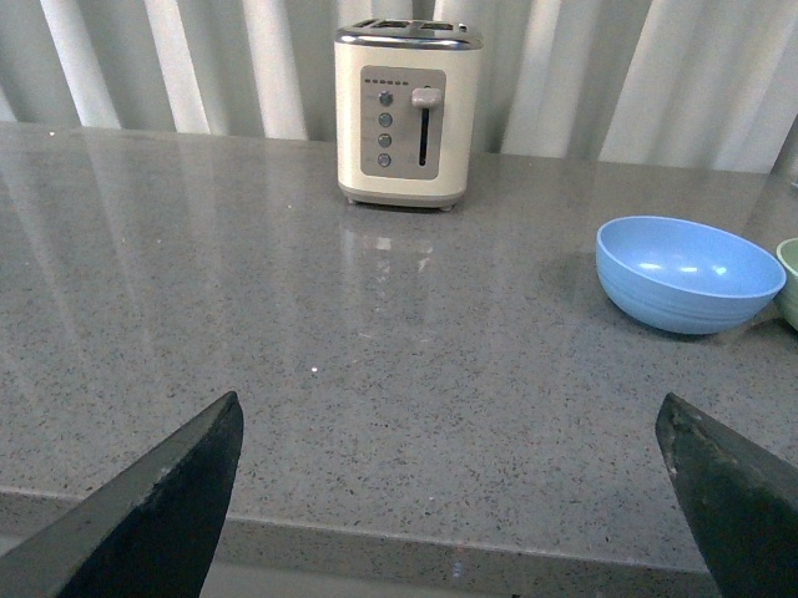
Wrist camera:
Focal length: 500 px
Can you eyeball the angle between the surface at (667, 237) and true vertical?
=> 17°
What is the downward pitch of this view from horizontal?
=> 32°
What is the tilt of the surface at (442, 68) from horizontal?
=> 85°
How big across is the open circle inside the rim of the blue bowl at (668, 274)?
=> 5.0 inches
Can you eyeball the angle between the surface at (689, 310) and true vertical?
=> 14°
